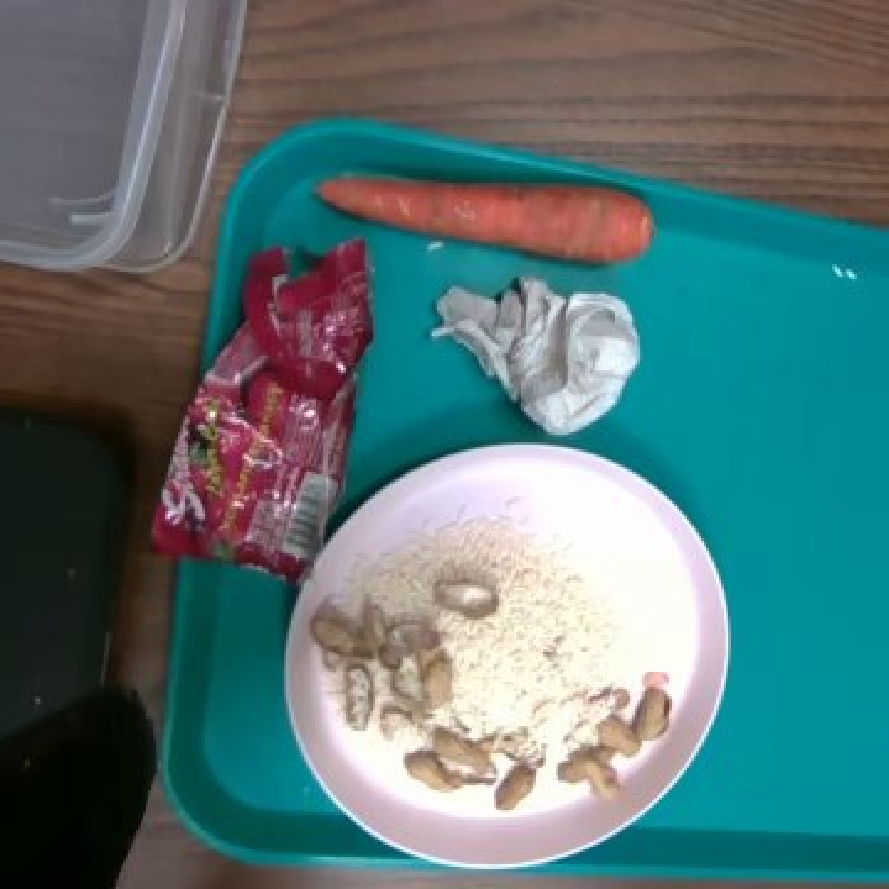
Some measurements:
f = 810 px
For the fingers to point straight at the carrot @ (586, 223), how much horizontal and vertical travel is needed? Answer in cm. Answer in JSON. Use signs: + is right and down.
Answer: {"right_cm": 2.0, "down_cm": -1.4}
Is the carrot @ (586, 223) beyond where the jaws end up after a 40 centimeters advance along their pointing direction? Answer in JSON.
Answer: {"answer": false}
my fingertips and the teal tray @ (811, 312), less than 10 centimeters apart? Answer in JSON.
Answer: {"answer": false}
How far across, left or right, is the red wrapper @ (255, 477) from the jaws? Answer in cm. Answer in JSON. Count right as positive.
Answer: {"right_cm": -10.5}
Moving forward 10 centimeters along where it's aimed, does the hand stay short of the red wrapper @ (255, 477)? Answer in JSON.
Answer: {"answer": true}
